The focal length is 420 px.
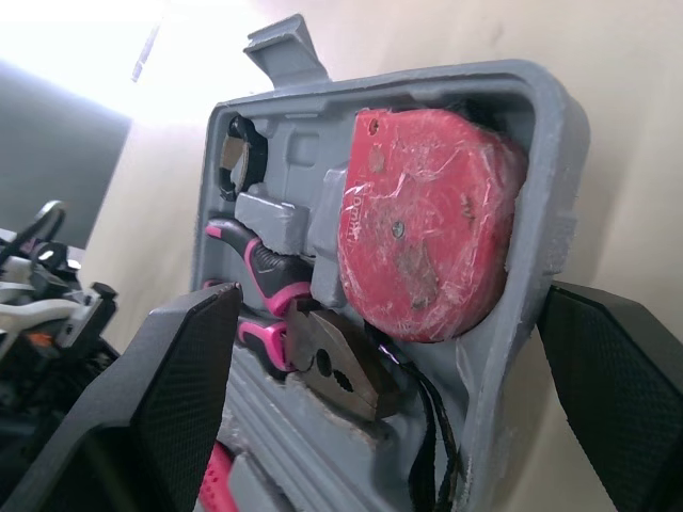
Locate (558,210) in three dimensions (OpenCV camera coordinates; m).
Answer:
(0.043, -0.010, 0.084)

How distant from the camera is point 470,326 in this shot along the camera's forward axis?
9.6 cm

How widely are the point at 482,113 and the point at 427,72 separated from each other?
1.8cm

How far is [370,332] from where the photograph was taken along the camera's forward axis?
132 mm

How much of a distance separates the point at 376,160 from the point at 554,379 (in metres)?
0.068

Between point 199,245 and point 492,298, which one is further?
point 199,245

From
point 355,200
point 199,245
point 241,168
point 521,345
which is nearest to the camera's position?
point 521,345

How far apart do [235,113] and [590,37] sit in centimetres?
14.9

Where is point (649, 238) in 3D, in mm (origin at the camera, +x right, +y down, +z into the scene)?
(73, -5, 99)

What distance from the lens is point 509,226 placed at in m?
0.087

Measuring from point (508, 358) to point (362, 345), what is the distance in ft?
0.176

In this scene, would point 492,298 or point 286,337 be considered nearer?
point 492,298

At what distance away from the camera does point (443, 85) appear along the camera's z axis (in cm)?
10.4

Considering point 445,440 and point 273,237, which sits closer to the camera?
point 445,440

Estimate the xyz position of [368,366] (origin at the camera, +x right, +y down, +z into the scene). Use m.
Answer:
(0.008, 0.032, 0.125)

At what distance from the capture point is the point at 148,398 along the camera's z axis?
2.28 inches

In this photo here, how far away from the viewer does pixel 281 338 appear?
0.163 meters

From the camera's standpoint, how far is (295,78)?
0.541ft

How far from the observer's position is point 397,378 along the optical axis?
12.6 centimetres

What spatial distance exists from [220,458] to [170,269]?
0.195m

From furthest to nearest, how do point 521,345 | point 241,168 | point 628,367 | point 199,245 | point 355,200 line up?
point 199,245, point 241,168, point 355,200, point 521,345, point 628,367

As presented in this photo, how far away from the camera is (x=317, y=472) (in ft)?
0.466
